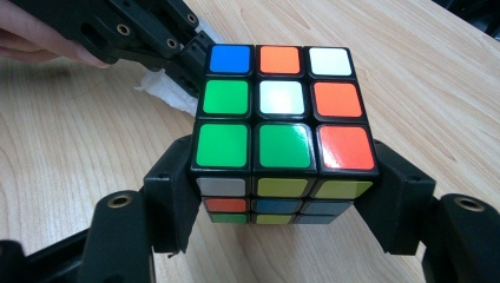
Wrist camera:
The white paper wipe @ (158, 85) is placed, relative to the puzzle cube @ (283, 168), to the left in this shot.
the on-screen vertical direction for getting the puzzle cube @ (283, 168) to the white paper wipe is up
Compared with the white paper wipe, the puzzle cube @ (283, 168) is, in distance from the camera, closer.
